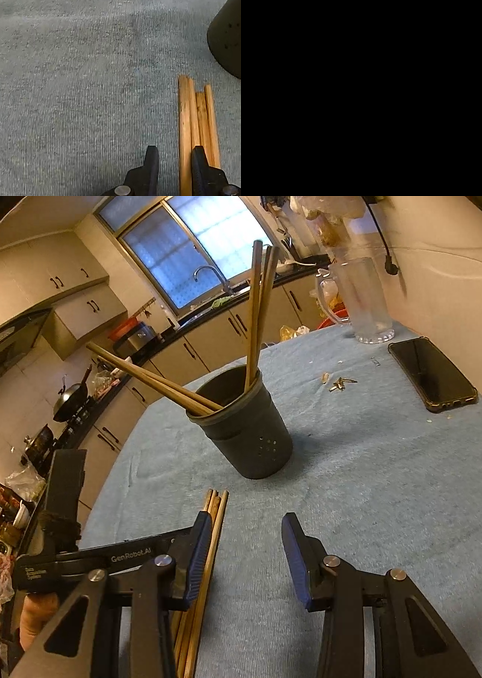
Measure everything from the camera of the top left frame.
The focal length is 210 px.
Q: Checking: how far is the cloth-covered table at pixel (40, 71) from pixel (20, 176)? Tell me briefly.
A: That's roughly 0.071 m.
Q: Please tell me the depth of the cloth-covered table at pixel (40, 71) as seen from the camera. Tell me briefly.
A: Roughly 0.139 m from the viewpoint.
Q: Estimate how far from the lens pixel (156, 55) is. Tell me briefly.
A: Somewhere near 0.150 m.
